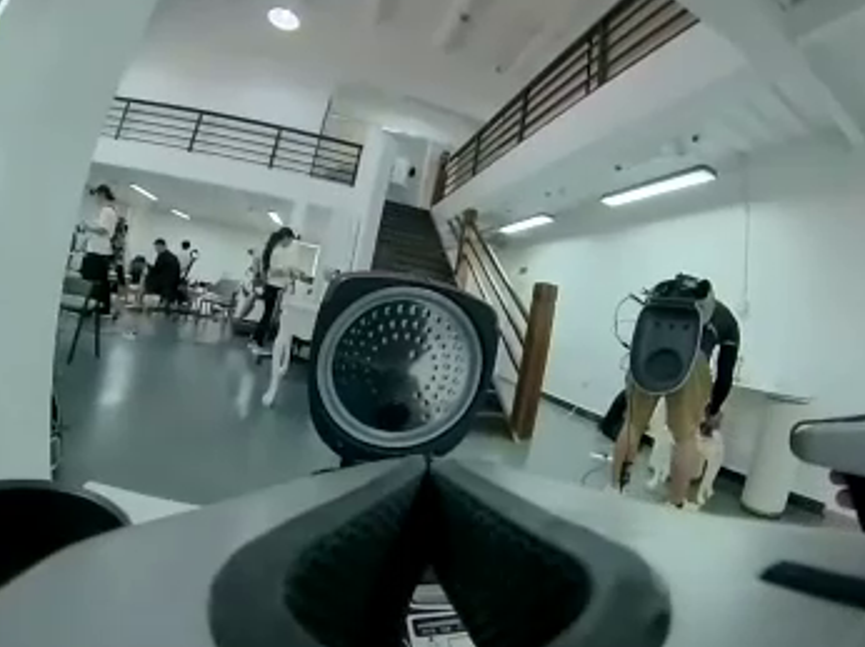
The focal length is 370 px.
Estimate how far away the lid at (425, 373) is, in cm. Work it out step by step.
Actual span ~ 25.7 cm
Edge pixels: (311, 363), (490, 379)
Span in pixels = sqrt((490 - 311)**2 + (379 - 363)**2) = 180 px
Depth = focal length * actual span / span in pixels = 370 * 25.7 / 180 = 52.8 cm
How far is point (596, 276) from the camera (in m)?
3.940
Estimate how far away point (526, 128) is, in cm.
402.2
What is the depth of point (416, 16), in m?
5.306
